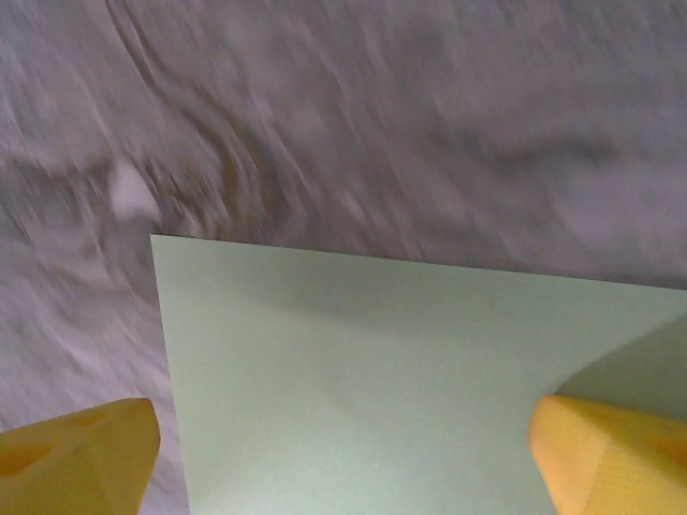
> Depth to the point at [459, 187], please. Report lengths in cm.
8.8
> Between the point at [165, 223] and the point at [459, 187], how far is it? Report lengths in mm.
90
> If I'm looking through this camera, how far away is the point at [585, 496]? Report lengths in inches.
3.0
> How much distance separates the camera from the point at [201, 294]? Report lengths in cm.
12.9
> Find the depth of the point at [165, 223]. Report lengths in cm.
12.9
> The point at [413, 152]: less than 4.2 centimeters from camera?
no
